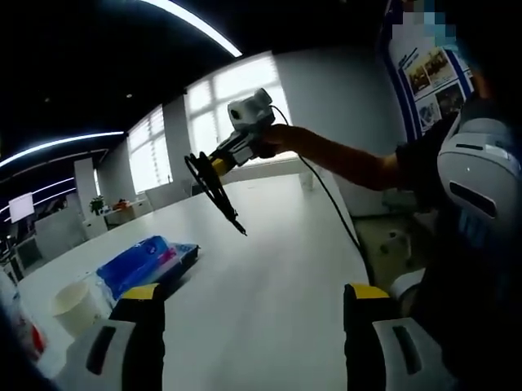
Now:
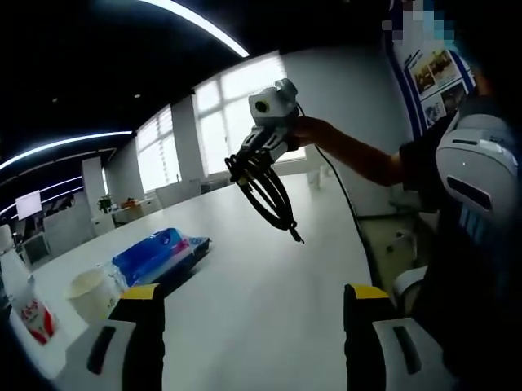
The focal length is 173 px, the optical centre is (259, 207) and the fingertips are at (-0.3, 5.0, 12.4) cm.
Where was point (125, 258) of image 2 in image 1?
[110, 269]
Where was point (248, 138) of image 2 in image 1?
[224, 142]
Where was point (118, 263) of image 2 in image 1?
[103, 275]
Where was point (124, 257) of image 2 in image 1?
[109, 268]
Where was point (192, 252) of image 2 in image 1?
[180, 260]
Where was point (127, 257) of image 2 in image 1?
[112, 268]
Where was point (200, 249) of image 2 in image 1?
[188, 257]
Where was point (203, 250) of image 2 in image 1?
[192, 258]
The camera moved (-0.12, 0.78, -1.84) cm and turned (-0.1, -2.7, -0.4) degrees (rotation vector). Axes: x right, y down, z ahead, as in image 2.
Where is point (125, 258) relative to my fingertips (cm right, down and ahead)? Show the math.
Match in image 1: (110, 269)
Lens distortion: too large to triangulate
Depth ~ 19.6 cm
Right of the camera ~ -20.4 cm
Down from the camera ~ 7.9 cm
From the fingertips = (right, down, depth) - fingertips = (-20.4, 7.9, 19.6) - (-0.3, 5.0, 12.4) = (-20.1, 2.9, 7.2) cm
Between the fingers? no
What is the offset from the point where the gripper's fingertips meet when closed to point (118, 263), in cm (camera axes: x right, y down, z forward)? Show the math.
Match in image 1: (103, 275)
Lens distortion: too large to triangulate
Depth ~ 18.3 cm
Right of the camera ~ -20.9 cm
Down from the camera ~ 8.4 cm
From the fingertips = (right, down, depth) - fingertips = (-20.9, 8.4, 18.3) - (-0.3, 5.0, 12.4) = (-20.6, 3.4, 5.9) cm
Between the fingers? no
